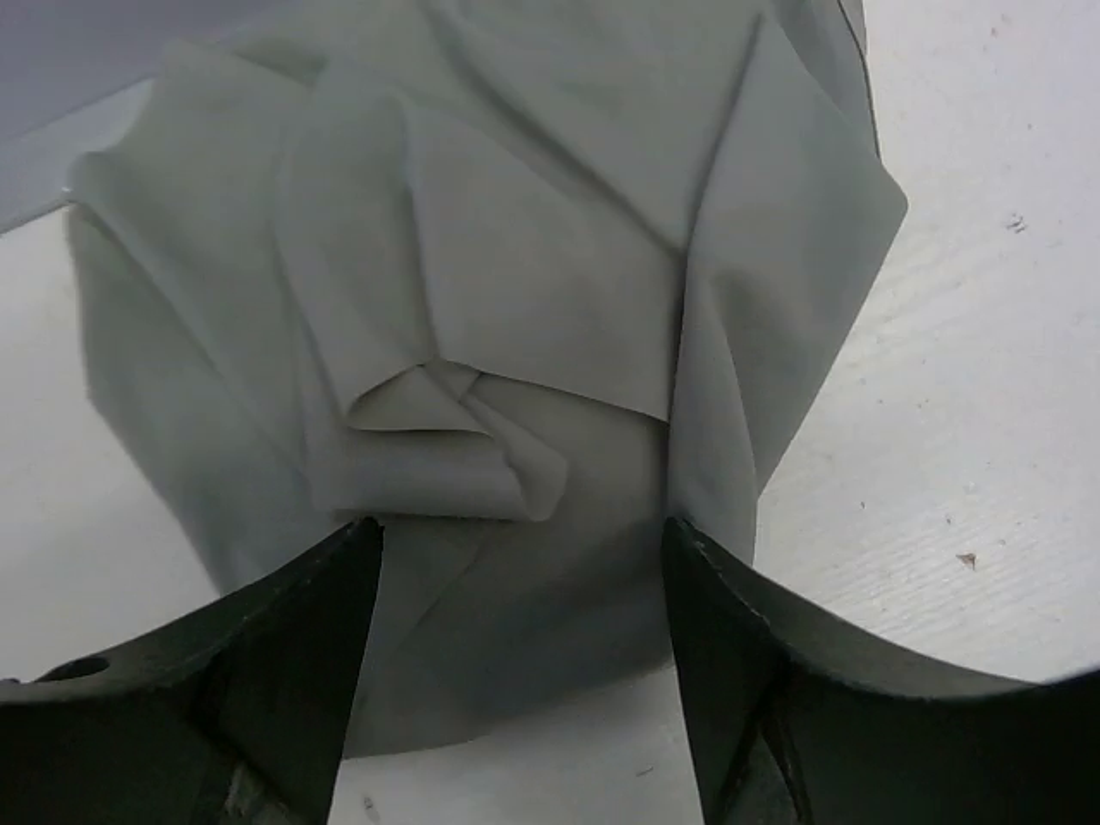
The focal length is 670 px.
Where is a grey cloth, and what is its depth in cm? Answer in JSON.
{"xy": [490, 275], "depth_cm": 15.0}
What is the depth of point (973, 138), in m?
0.160
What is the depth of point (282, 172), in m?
0.153
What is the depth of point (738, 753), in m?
0.091
